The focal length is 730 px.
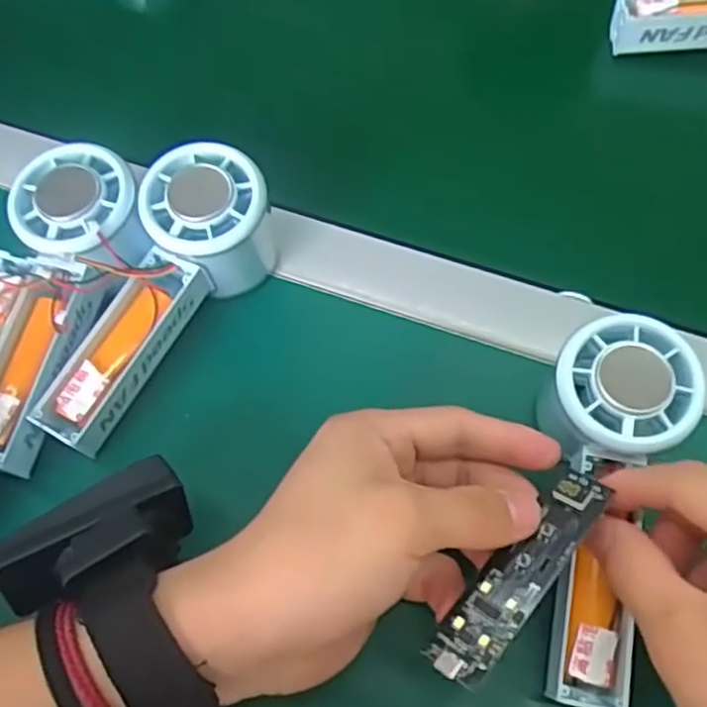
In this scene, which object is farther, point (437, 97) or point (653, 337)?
point (437, 97)

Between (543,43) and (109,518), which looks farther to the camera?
(543,43)

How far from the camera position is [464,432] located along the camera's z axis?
0.285m

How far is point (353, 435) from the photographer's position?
0.271 meters

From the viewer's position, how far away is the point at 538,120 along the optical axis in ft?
3.320

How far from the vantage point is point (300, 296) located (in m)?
0.430

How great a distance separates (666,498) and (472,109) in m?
0.817

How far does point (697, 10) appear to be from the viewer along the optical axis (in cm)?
43.4

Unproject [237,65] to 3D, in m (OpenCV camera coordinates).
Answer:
(-0.131, -0.324, 0.821)

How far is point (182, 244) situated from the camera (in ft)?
1.078

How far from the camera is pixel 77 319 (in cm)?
34.0

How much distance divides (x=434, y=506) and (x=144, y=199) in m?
0.194

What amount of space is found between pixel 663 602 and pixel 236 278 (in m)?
0.237

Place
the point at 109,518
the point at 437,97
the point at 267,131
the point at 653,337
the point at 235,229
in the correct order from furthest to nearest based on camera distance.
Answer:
the point at 437,97 → the point at 267,131 → the point at 235,229 → the point at 653,337 → the point at 109,518

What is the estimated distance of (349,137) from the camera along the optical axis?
90.2cm

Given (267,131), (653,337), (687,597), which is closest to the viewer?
(687,597)

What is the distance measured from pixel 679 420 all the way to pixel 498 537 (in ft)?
0.288

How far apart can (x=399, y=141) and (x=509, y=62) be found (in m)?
0.194

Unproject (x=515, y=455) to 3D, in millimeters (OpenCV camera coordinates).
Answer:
(63, 40, 284)

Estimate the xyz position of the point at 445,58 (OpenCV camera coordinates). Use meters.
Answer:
(0.122, -0.392, 0.968)

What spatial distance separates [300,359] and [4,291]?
0.173 m

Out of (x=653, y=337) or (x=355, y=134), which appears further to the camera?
(x=355, y=134)

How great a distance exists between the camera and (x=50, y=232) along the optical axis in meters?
0.325
